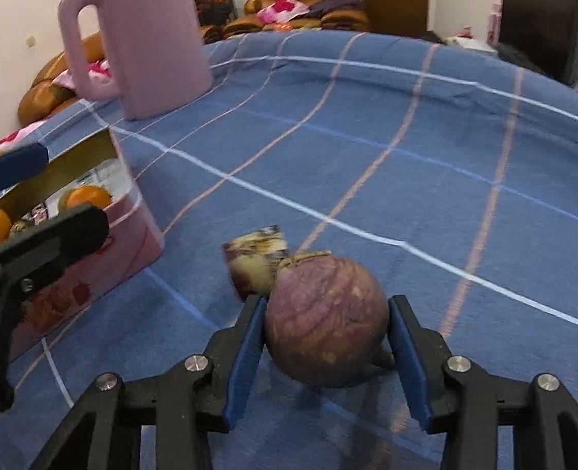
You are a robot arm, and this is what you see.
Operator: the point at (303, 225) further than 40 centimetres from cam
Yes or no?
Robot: No
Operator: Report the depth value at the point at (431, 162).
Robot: 21 centimetres
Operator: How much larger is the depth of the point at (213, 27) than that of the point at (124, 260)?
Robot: 274 centimetres
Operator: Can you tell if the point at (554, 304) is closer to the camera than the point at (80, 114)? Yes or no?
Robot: Yes
